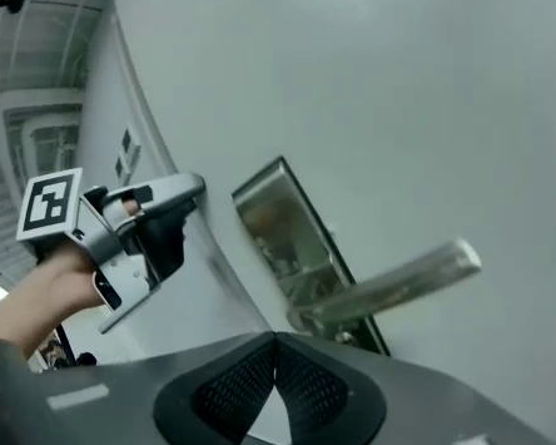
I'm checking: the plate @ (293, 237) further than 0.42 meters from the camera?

No

